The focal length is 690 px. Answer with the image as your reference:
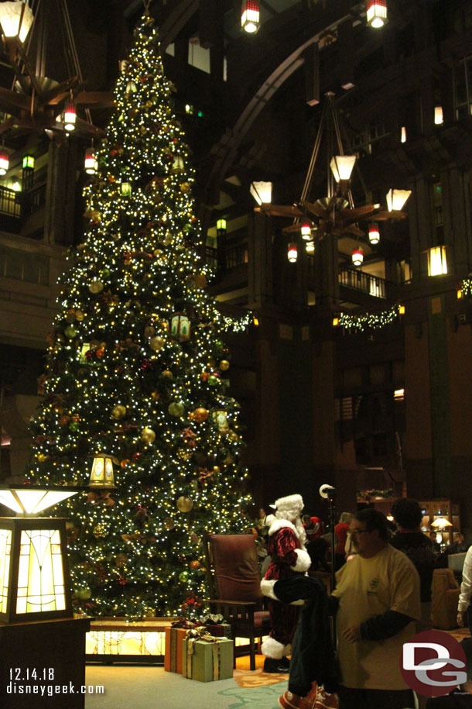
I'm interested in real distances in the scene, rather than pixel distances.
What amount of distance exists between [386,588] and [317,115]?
16.0 meters

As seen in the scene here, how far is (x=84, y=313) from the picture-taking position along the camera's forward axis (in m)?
7.20

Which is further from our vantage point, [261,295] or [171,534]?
[261,295]

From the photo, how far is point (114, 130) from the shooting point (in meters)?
7.86

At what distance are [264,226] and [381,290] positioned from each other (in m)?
6.61

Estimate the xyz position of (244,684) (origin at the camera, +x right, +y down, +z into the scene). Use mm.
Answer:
(60, 2433, 5078)

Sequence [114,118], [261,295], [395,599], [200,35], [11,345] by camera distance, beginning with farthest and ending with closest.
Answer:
[261,295], [11,345], [200,35], [114,118], [395,599]

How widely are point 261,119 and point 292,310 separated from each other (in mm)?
4653

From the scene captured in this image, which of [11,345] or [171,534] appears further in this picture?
[11,345]

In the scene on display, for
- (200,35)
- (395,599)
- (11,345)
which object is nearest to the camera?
(395,599)

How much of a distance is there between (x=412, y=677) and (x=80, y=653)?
152cm

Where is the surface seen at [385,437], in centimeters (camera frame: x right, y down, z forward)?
(326, 180, 1498)

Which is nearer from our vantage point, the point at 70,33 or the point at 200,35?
the point at 70,33

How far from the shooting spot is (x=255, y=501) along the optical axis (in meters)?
15.2

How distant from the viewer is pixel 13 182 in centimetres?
1653

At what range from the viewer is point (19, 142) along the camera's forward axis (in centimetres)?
1551

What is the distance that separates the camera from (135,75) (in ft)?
26.8

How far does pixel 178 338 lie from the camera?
7.09 meters

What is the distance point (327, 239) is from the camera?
17078mm

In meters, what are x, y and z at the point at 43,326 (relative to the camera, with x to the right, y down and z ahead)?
(-3.21, -0.46, 11.48)

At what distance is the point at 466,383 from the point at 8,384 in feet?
29.6

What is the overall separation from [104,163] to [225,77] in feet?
31.3

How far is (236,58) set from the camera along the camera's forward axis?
1592 cm
